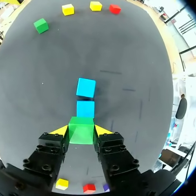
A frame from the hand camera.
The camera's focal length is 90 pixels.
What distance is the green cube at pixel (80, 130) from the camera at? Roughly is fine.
10 centimetres.

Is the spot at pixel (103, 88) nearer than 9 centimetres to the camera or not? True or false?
False.

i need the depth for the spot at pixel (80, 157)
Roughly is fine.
17 centimetres.

